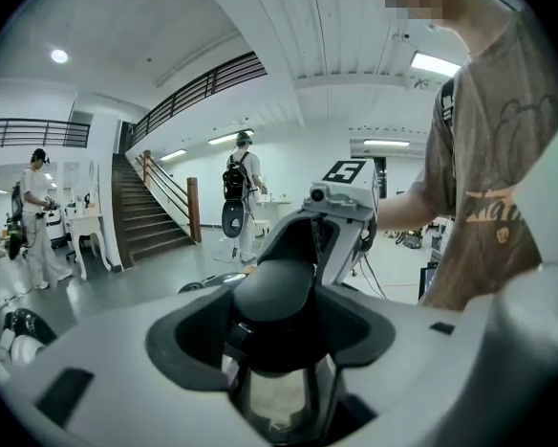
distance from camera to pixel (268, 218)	314.2 centimetres
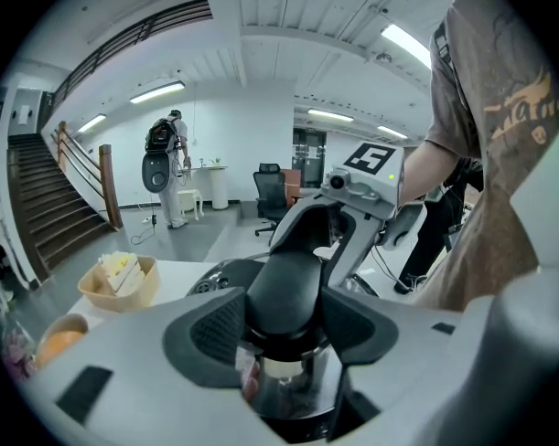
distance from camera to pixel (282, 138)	247.2 centimetres
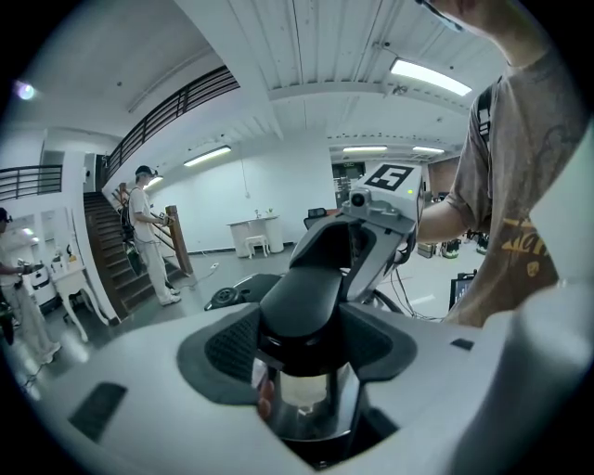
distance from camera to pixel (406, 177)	13.4 centimetres
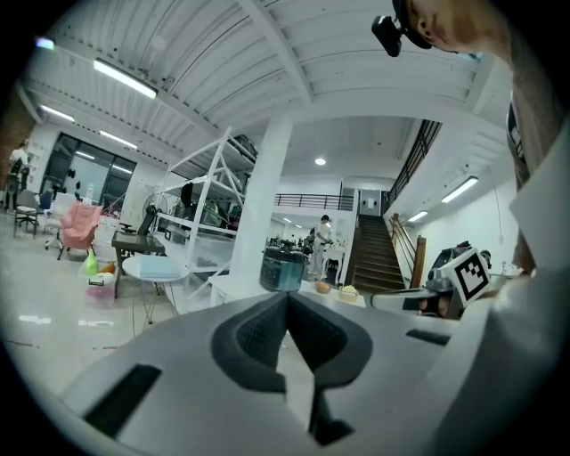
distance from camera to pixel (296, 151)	631.1 centimetres
